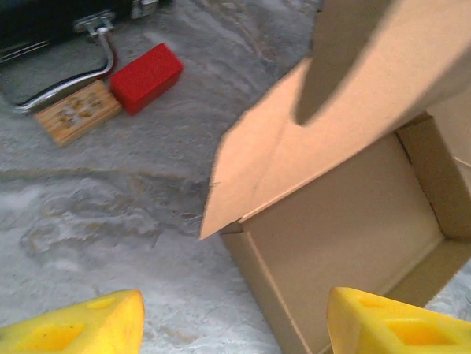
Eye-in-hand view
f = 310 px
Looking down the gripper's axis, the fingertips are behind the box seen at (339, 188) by 25.7cm.
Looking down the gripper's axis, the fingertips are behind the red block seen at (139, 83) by 20.2cm.
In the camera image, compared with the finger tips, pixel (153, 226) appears higher.
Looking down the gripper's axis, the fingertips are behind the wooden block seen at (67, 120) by 17.6cm.
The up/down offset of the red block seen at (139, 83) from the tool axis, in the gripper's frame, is 4.1cm up.
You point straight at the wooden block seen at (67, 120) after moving 13.4cm to the left and 1.6cm up.
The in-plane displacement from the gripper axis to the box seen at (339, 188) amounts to 12.2cm to the right and 8.2cm down.
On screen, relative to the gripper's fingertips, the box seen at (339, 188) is higher.
